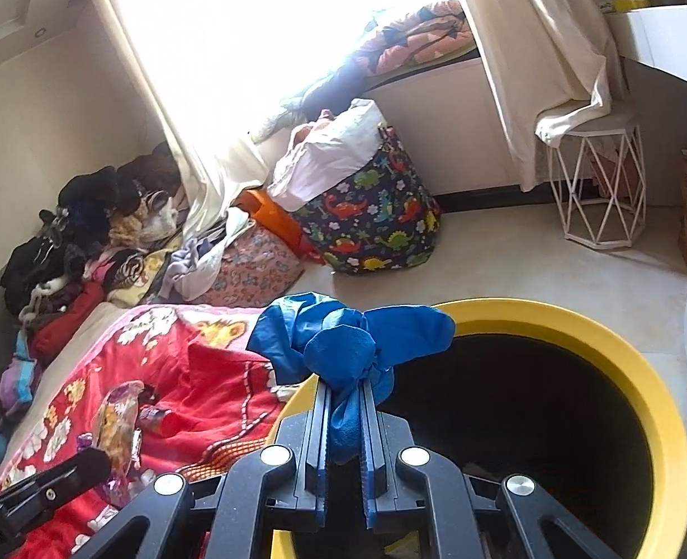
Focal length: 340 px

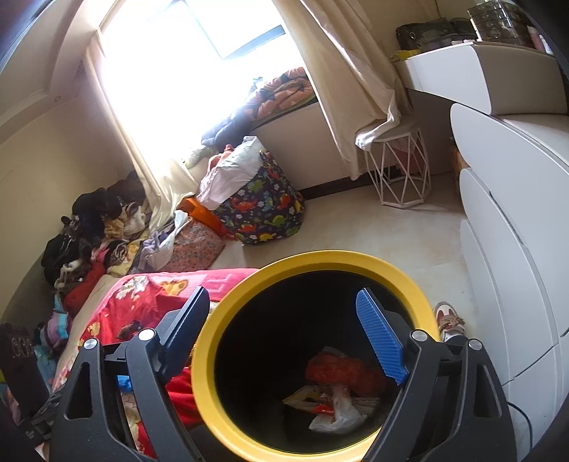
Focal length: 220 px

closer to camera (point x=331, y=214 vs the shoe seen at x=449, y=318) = the shoe seen at x=449, y=318
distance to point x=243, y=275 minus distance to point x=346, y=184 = -1.01 meters
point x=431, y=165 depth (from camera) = 1.05 meters
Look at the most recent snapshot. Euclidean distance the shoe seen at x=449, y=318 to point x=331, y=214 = 0.99 meters
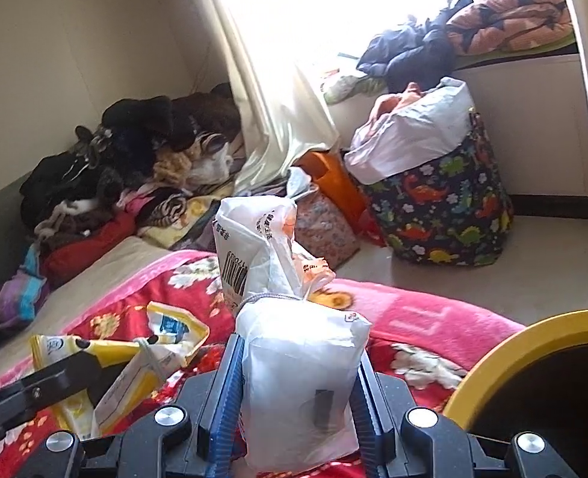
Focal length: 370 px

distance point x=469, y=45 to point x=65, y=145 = 2.41 meters
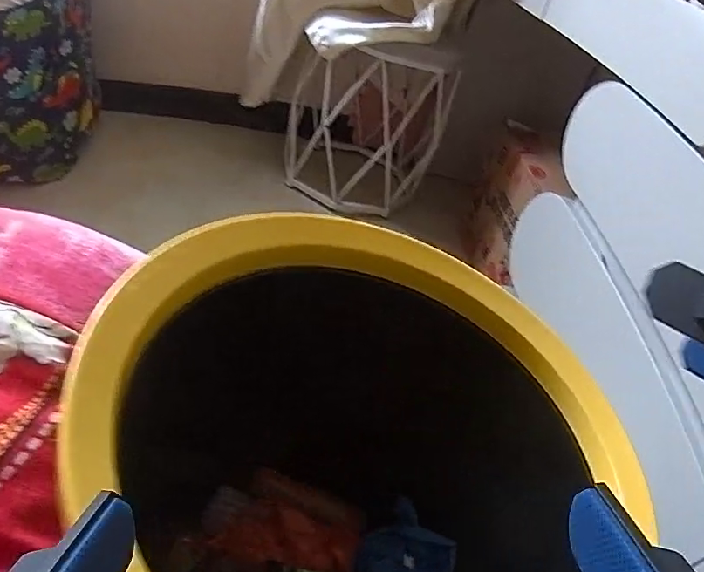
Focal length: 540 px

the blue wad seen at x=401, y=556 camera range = 0.33 meters
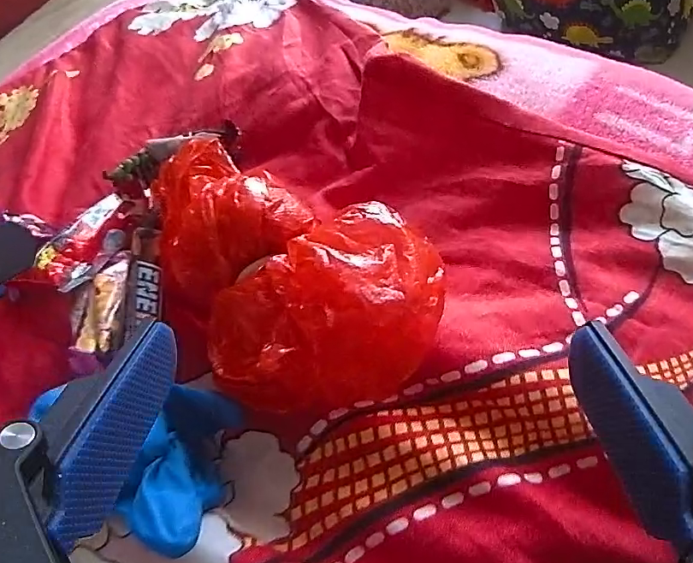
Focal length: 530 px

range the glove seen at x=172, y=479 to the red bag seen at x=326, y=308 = 0.07 meters
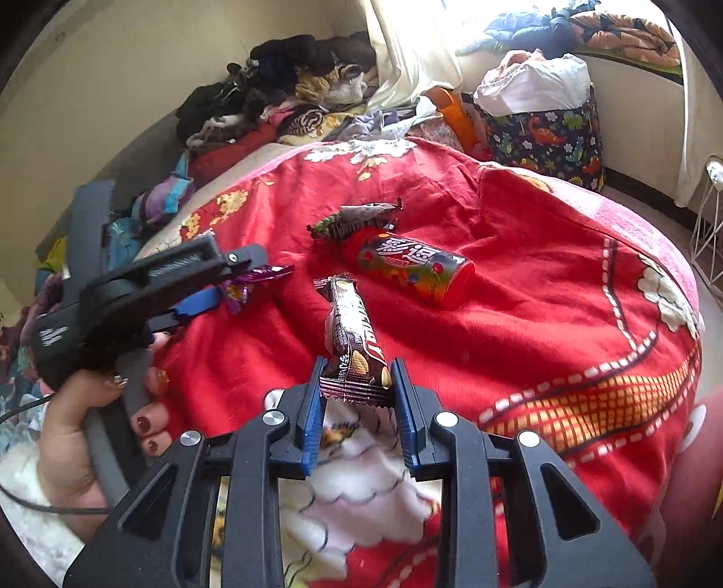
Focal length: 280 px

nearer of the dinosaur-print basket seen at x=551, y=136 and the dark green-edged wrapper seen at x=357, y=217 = the dark green-edged wrapper
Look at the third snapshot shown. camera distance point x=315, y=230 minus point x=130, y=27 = -0.73 meters
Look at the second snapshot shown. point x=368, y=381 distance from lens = 0.27 meters
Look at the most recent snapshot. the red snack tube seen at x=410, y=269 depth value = 0.16 meters
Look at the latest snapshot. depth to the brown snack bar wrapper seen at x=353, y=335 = 0.12 meters
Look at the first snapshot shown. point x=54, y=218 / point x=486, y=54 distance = 2.25 meters
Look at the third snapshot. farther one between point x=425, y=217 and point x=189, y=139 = point x=189, y=139
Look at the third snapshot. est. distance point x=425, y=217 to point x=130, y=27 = 2.57 meters
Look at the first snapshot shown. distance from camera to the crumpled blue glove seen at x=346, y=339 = 0.12 meters
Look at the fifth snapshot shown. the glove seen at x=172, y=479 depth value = 0.15 meters
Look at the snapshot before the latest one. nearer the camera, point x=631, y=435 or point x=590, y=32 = point x=631, y=435
